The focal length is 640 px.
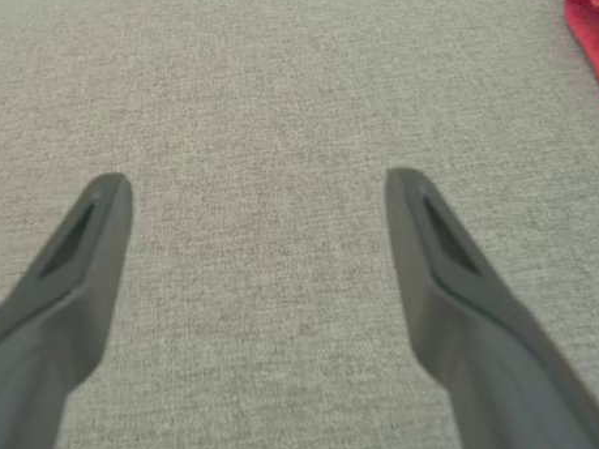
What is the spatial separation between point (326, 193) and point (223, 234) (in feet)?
0.12

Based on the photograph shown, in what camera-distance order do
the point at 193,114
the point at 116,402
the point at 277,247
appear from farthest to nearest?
the point at 193,114 → the point at 277,247 → the point at 116,402

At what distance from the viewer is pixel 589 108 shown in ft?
0.79

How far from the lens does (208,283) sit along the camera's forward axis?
195mm

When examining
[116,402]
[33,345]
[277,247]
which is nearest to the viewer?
[33,345]

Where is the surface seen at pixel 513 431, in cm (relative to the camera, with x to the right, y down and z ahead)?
(2.2, 2.1, 7.2)

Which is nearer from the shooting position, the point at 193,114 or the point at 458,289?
the point at 458,289

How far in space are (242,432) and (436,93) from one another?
0.15 metres

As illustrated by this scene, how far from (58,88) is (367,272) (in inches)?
6.35

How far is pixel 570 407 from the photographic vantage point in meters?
0.07

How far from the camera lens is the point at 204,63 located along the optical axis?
0.27 metres

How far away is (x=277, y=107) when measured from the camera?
0.25 m

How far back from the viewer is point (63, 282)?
83 millimetres

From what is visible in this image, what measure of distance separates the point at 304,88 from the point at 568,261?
0.12m

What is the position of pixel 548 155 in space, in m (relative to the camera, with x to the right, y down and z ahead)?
(0.083, -0.024, 0.224)

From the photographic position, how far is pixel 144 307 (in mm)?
191

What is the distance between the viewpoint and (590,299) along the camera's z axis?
7.42 inches

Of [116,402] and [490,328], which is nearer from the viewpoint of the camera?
[490,328]

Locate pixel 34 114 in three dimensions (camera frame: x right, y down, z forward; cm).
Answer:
(-11.0, -4.5, 25.4)

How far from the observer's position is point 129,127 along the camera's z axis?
24.6 cm
